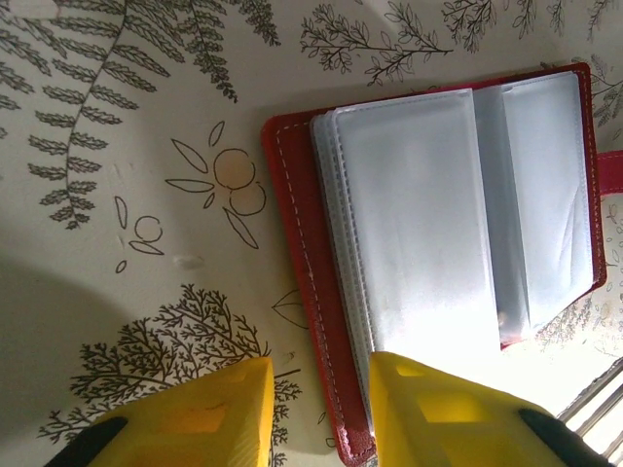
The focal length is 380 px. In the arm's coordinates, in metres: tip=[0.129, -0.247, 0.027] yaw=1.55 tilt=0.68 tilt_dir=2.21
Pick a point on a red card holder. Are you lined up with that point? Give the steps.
Red card holder: pixel (286, 135)
Going straight down, the gripper lands at: (294, 355)
Gap right in the picture ~ -0.006 m
Gap up in the picture ~ 0.058 m
Picture right, in the arm's axes = (cos(yaw), sin(yaw)) = (cos(1.55), sin(1.55)) = (0.021, 1.000)
Picture up, in the arm's axes = (-sin(yaw), cos(yaw)) = (-1.000, 0.021)
Move = gap right * picture right + gap up * picture up = -0.006 * (0.021, 1.000) + 0.058 * (-1.000, 0.021) = (-0.058, -0.005) m
Goal = tip + move = (0.129, -0.247) + (-0.058, -0.005) = (0.071, -0.252) m
Distance to move = sqrt((-0.058)**2 + (-0.005)**2) = 0.058 m
Lined up (within 0.02 m)? 0.058 >= 0.02, so no
